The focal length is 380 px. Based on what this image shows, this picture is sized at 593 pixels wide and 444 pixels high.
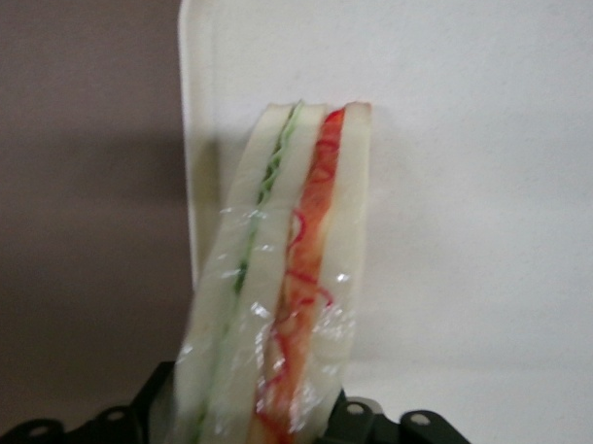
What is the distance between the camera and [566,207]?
0.176m

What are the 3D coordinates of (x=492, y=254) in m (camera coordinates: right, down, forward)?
(0.097, 0.016, 0.185)

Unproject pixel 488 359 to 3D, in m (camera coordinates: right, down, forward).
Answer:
(0.104, 0.075, 0.201)

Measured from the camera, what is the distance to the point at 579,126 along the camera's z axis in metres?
0.166

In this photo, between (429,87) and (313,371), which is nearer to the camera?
(313,371)

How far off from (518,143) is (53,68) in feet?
0.713

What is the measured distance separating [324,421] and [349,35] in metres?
0.149

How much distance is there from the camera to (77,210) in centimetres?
19.7

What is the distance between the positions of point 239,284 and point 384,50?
0.393 feet

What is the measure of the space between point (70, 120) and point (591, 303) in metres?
0.275

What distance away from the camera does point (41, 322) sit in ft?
0.715

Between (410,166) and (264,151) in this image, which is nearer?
(264,151)

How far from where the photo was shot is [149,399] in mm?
118

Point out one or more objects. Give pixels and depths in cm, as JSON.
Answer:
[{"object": "tray", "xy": [472, 186], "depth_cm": 17.6}]

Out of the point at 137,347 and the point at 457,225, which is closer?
the point at 457,225

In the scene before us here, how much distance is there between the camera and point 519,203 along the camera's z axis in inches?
6.97

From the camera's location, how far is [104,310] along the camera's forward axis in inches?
8.37

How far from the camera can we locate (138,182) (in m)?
0.190
